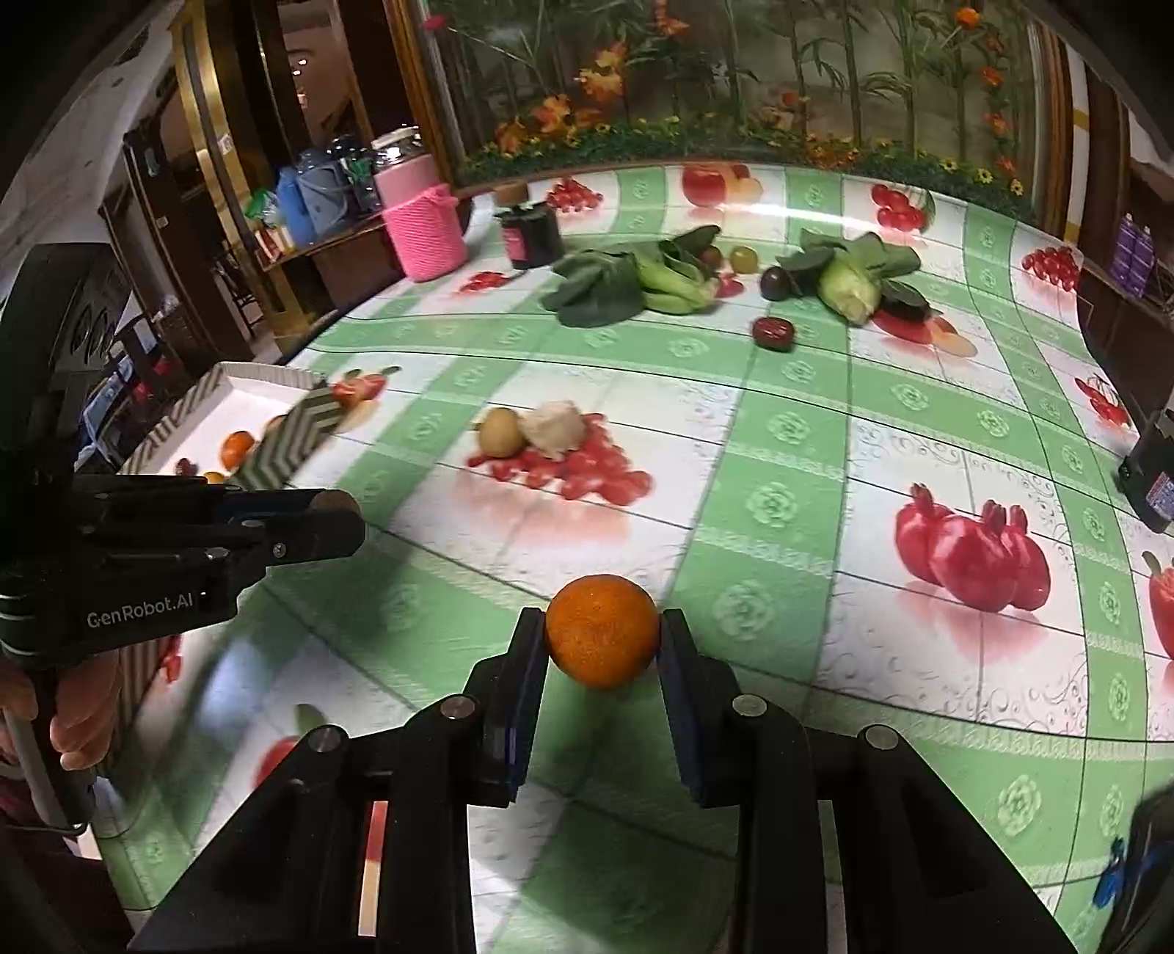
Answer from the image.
Q: Is the large orange's width under 0.46 inches? Reply YES or NO.
A: NO
Q: Where along the depth axis is the large orange, counting from the camera? No need to be exact.
A: The large orange sits about 4 inches away.
